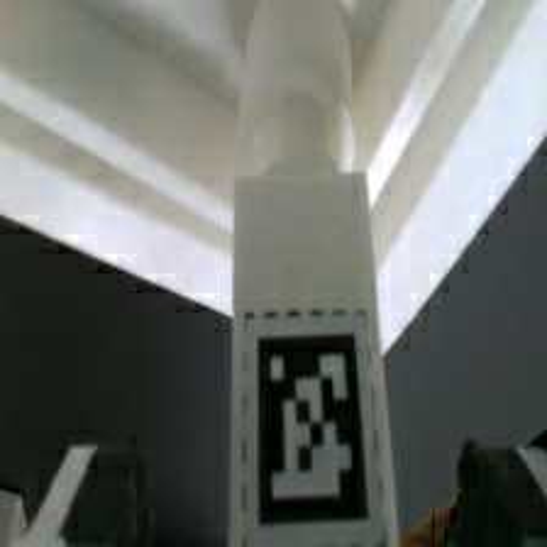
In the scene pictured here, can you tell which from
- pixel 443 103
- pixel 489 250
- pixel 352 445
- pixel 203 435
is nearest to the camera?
pixel 352 445

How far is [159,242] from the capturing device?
127mm

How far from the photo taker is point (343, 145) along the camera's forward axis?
10.1 centimetres

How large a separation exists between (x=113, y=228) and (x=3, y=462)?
0.264m

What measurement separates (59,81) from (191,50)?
3.8cm

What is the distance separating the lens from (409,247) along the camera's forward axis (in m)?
0.124

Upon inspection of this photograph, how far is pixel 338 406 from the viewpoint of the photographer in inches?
2.97

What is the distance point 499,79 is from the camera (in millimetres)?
95

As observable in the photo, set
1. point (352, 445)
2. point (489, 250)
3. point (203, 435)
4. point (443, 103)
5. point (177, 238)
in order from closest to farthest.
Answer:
point (352, 445) < point (443, 103) < point (177, 238) < point (489, 250) < point (203, 435)

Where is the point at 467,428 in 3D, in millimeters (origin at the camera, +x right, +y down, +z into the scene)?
(119, 56, 243)

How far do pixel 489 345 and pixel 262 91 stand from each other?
15.9 centimetres

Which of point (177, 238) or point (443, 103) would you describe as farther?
point (177, 238)

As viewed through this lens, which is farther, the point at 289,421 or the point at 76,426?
the point at 76,426

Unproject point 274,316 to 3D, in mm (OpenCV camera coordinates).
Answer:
(-1, 5, 79)

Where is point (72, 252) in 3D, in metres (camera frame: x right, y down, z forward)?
(-0.096, -0.004, 0.181)

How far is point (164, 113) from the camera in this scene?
0.119m

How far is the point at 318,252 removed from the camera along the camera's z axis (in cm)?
8.3

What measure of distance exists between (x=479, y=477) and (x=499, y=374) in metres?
0.159

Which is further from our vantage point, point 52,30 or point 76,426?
point 76,426

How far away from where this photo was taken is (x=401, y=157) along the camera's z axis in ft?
0.365

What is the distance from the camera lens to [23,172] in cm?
11.5

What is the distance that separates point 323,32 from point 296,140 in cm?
2.2

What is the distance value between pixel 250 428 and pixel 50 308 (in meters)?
0.173
